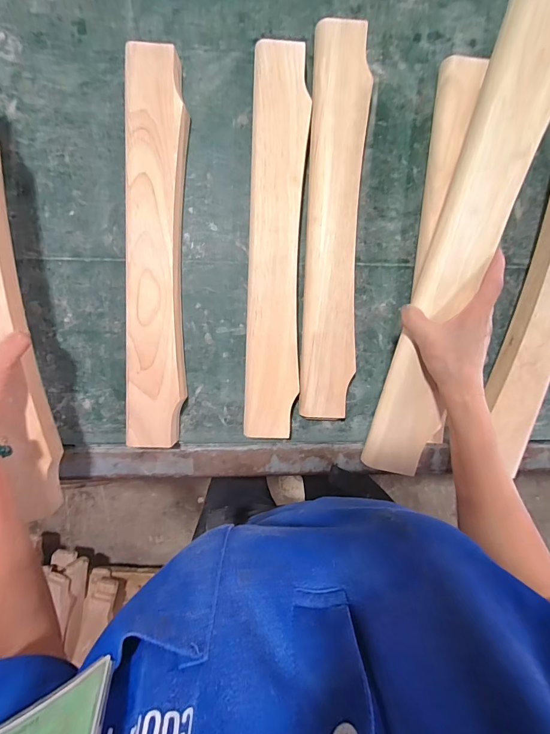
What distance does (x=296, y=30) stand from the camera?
0.457 metres

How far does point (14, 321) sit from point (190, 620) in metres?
0.368

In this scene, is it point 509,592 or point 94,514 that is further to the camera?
point 94,514

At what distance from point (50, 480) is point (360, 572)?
1.206ft

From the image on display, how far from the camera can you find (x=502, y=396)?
1.585 feet

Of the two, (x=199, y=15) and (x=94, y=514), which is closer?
(x=199, y=15)

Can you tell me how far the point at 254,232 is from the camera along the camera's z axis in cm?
45.4

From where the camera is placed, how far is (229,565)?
0.690ft

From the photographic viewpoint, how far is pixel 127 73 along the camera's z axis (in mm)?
431

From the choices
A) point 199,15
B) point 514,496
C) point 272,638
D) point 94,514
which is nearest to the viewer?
point 272,638

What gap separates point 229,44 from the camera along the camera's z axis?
0.456m

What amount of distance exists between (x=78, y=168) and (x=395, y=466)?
538mm

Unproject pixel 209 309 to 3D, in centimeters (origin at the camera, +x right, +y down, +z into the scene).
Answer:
(-8.8, -7.9, 48.7)

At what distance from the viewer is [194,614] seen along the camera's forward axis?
185mm

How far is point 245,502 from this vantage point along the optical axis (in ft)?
1.904

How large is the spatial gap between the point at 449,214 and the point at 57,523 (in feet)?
4.488

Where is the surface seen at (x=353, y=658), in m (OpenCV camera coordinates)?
(0.035, 0.130, 0.160)

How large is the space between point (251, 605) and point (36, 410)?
33.8 centimetres

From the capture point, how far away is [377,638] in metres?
0.170

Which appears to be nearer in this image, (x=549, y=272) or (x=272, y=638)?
(x=272, y=638)

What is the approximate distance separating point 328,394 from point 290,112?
355mm

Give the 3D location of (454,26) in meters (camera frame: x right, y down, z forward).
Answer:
(0.232, -0.441, 0.463)

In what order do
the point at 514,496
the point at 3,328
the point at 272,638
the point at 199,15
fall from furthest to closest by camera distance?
the point at 199,15 > the point at 3,328 > the point at 514,496 > the point at 272,638
